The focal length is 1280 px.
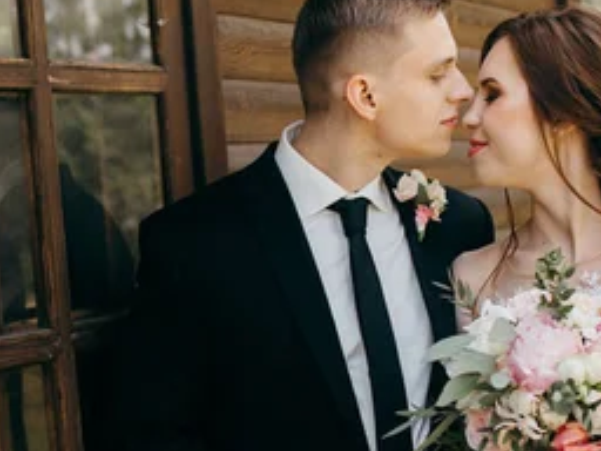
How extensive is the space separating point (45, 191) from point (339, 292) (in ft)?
1.90

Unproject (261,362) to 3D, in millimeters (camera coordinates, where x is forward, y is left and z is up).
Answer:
(2283, 69, -246)

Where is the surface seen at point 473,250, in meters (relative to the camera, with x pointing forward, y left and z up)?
(2.71, -0.36, -0.05)

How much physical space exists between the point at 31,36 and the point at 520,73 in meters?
0.94

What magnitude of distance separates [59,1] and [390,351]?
933 mm

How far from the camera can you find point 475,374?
2060 millimetres

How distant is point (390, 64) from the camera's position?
251 cm

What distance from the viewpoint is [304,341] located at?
2280 millimetres

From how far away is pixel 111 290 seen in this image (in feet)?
8.50

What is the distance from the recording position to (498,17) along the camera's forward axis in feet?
15.8

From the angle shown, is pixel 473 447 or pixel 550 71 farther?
pixel 550 71

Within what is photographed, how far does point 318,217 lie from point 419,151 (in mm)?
258

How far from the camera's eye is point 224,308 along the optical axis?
2.29 meters

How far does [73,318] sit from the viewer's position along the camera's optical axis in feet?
8.05

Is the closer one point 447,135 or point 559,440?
point 559,440

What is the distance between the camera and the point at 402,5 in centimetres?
254

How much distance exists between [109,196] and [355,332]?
1.94ft

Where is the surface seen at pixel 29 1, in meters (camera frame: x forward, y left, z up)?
(2.36, 0.50, 0.41)

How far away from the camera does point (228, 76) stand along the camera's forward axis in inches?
124

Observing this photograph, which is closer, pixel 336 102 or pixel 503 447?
pixel 503 447

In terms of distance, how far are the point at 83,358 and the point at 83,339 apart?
4 centimetres
